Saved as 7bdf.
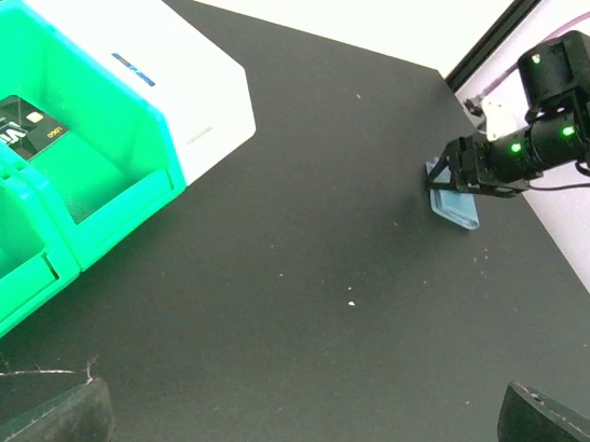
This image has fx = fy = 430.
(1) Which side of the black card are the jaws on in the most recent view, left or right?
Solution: right
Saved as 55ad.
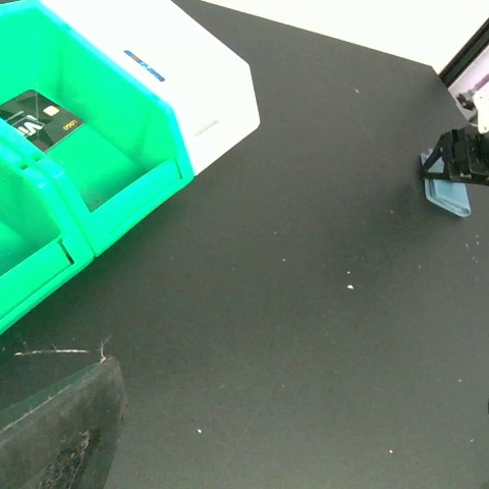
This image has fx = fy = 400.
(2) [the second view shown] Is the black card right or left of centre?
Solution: left
